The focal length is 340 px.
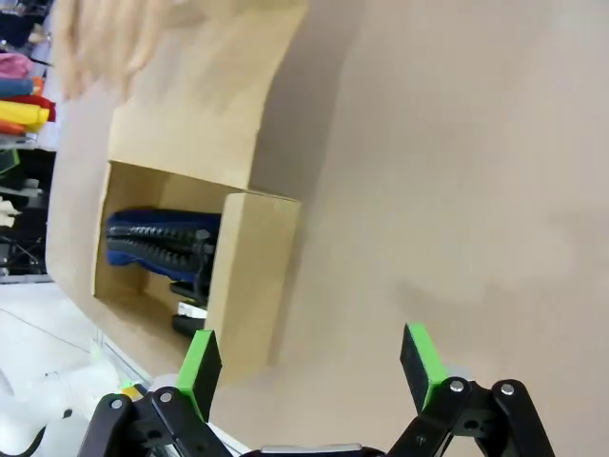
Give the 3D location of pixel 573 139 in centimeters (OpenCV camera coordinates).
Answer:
(21.6, -7.7, 21.0)

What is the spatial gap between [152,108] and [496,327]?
0.395m

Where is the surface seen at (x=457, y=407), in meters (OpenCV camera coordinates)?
(0.044, 0.050, 0.085)

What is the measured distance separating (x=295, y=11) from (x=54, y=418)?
88.4cm

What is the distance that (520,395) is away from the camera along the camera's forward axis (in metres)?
0.083

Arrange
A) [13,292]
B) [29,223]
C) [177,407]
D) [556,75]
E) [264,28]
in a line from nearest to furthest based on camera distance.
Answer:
[177,407], [556,75], [264,28], [13,292], [29,223]

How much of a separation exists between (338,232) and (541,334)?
0.202 metres

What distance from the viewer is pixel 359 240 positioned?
1.004 feet

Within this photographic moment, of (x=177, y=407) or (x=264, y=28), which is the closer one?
(x=177, y=407)

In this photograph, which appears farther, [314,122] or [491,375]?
[314,122]

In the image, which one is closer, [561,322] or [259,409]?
[561,322]

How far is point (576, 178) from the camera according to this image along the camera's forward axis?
0.211 metres

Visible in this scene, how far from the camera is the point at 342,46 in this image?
0.313 meters

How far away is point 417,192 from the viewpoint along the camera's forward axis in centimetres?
28.0

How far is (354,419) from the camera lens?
0.304 meters

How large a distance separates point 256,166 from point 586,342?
1.183 ft

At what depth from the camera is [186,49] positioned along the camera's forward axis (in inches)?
12.67

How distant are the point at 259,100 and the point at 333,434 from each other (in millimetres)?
323

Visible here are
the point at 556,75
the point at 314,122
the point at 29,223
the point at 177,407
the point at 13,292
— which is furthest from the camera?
the point at 29,223

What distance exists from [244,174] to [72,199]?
560 mm

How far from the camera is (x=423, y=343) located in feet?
0.388

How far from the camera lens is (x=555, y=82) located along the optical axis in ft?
0.702

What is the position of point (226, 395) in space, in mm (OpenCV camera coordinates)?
(-95, 197, 387)
